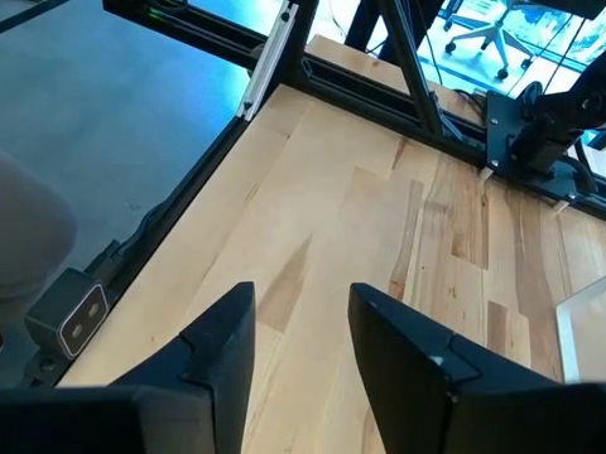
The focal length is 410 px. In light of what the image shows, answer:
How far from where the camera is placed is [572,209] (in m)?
0.583

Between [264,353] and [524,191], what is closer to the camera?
[264,353]

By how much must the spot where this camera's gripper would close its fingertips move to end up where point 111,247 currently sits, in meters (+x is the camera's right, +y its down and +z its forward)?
(-0.150, -0.003, 0.196)

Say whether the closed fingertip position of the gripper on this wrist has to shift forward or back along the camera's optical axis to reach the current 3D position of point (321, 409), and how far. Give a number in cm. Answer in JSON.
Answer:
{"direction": "forward", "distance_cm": 20.6}

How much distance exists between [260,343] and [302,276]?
0.080m

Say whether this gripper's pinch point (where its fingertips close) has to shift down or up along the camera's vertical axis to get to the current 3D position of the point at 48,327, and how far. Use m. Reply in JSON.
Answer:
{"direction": "down", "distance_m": 0.044}

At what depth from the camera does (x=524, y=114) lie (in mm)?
655

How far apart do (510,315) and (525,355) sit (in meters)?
0.041

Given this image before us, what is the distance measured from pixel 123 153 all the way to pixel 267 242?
4.328 feet

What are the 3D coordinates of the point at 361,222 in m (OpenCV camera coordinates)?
(0.063, -0.005, 0.455)

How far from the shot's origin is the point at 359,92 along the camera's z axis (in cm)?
60.4

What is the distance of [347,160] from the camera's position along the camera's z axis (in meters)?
0.514

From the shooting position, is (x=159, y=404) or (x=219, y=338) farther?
(x=219, y=338)

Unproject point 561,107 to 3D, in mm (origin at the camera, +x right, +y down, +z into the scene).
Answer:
(306, -142, 510)

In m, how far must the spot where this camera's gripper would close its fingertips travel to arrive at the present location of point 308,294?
0.272

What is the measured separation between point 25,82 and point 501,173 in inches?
72.29

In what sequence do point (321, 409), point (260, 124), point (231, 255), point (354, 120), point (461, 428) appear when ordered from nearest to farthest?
1. point (461, 428)
2. point (321, 409)
3. point (231, 255)
4. point (260, 124)
5. point (354, 120)

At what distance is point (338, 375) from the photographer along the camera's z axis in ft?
1.108

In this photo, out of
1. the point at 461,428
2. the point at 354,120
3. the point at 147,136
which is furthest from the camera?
the point at 147,136

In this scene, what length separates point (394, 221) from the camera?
47.1 cm

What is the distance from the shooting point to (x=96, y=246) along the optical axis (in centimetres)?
123.5

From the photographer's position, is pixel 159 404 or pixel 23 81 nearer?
pixel 159 404

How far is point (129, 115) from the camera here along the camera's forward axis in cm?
164.6

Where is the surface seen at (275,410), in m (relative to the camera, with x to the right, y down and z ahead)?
(-0.021, 0.138, 0.306)

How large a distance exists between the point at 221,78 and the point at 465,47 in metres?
1.995

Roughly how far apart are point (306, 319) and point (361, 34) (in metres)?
1.305

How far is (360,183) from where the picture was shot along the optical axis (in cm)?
49.5
